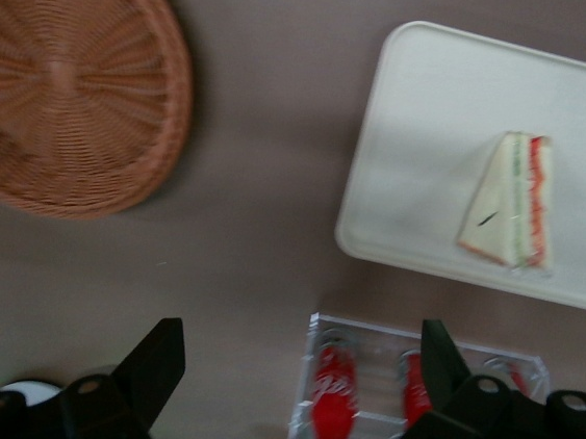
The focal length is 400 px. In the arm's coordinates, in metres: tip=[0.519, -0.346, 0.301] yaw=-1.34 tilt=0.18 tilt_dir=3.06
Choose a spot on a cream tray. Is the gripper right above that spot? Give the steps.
Cream tray: at (437, 148)
Going straight down, the gripper lands at: (337, 151)
Error right in the picture: about 0.109 m
Error up in the picture: about 0.004 m
Picture right, in the arm's axes = (cos(yaw), sin(yaw)) = (cos(-1.34), sin(-1.34)) = (0.229, -0.973)
Picture up, in the arm's axes = (-sin(yaw), cos(yaw)) = (0.973, 0.229)
Move = error right * picture right + error up * picture up = 0.109 * (0.229, -0.973) + 0.004 * (0.973, 0.229) = (0.029, -0.105) m
New position = tip + move = (0.519, -0.346) + (0.029, -0.105) = (0.548, -0.451) m
Length of the move = sqrt(0.029^2 + (-0.105)^2) = 0.109 m
Lined up (within 0.02 m)? 0.109 >= 0.02, so no
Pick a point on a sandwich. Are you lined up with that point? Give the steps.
Sandwich: at (512, 200)
Going straight down, the gripper lands at: (337, 151)
Error right in the picture: about 0.176 m
Error up in the picture: about -0.036 m
Picture right, in the arm's axes = (cos(yaw), sin(yaw)) = (cos(-1.34), sin(-1.34)) = (0.229, -0.973)
Picture up, in the arm's axes = (-sin(yaw), cos(yaw)) = (0.973, 0.229)
Move = error right * picture right + error up * picture up = 0.176 * (0.229, -0.973) + (-0.036) * (0.973, 0.229) = (0.005, -0.179) m
New position = tip + move = (0.519, -0.346) + (0.005, -0.179) = (0.524, -0.525) m
Length of the move = sqrt(0.005^2 + (-0.179)^2) = 0.179 m
Lined up (within 0.02 m)? 0.179 >= 0.02, so no
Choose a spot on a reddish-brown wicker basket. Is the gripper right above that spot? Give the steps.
Reddish-brown wicker basket: at (77, 80)
Going straight down, the gripper lands at: (337, 151)
Error right in the picture: about -0.270 m
Error up in the picture: about 0.081 m
Picture right, in the arm's axes = (cos(yaw), sin(yaw)) = (cos(-1.34), sin(-1.34)) = (0.229, -0.973)
Picture up, in the arm's axes = (-sin(yaw), cos(yaw)) = (0.973, 0.229)
Move = error right * picture right + error up * picture up = -0.270 * (0.229, -0.973) + 0.081 * (0.973, 0.229) = (0.017, 0.281) m
New position = tip + move = (0.519, -0.346) + (0.017, 0.281) = (0.536, -0.065) m
Length of the move = sqrt(0.017^2 + 0.281^2) = 0.282 m
Lined up (within 0.02 m)? 0.282 >= 0.02, so no
